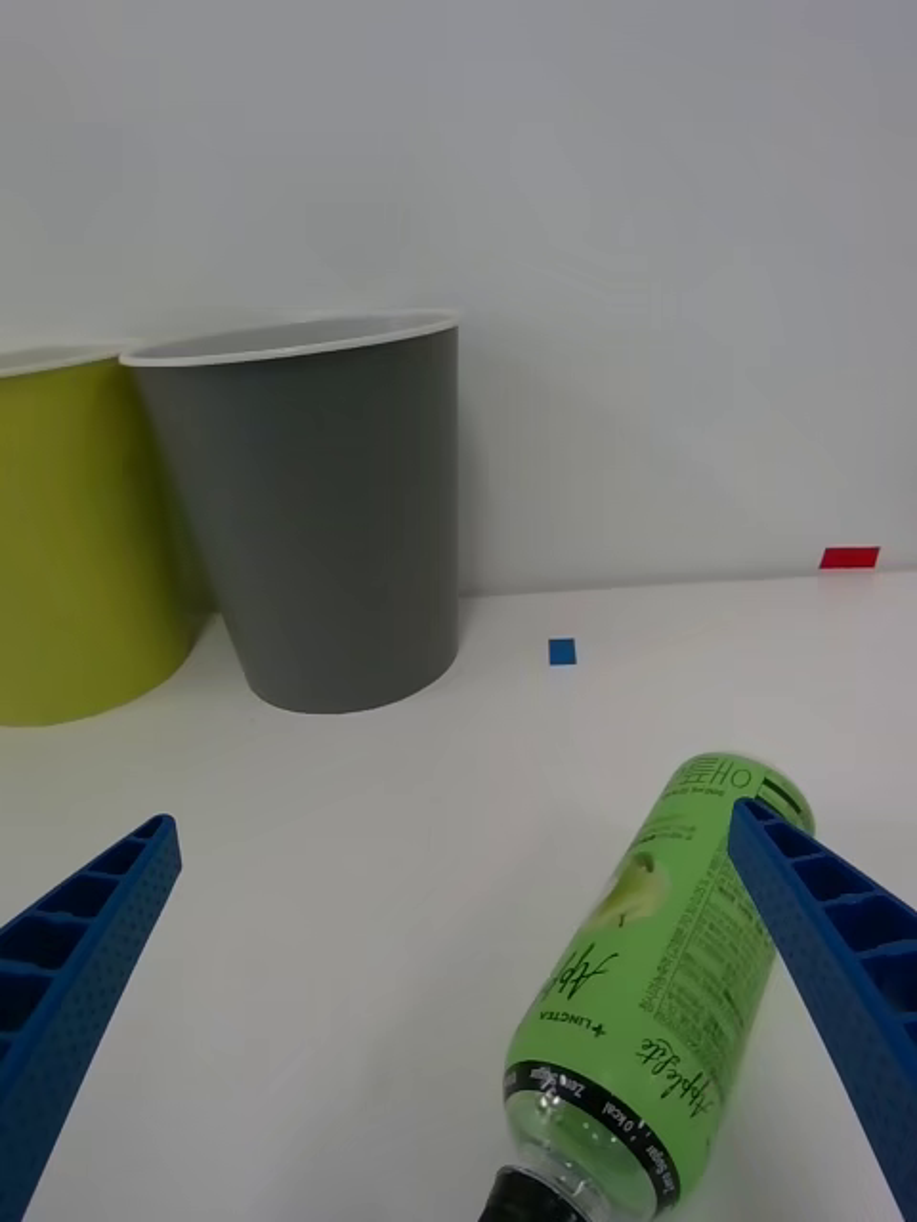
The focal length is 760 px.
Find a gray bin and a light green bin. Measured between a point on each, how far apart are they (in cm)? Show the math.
Gray bin: pixel (323, 537), depth ≈ 43.2 cm
Light green bin: pixel (79, 552), depth ≈ 47.5 cm
Difference in the image plane ≈ 16.3 cm
Depth difference = 47.5 − 43.2 = 4.3 cm
Straight-line distance = √(difference in the image plane² + depth difference²) = √(16.3² + 4.3²) = 16.9 cm
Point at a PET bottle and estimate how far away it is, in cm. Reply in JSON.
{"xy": [660, 995], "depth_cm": 22.4}
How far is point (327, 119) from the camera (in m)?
0.499
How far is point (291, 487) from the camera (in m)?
0.413
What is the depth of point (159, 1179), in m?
0.247
